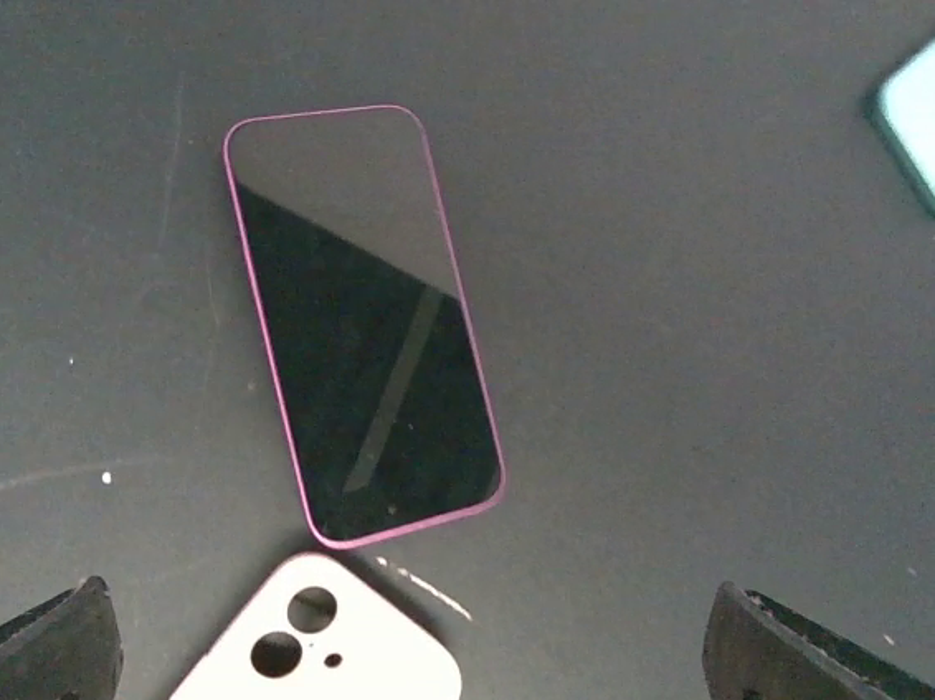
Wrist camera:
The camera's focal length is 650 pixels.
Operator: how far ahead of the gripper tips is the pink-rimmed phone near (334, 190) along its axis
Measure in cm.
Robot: 17 cm
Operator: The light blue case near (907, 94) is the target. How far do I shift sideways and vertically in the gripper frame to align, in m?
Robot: Right 0.22 m; up 0.07 m
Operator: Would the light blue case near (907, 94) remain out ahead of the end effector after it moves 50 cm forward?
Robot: Nope
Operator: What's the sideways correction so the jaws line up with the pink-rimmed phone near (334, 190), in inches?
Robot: Left 1 in
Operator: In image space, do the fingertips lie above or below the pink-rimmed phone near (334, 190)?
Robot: Below
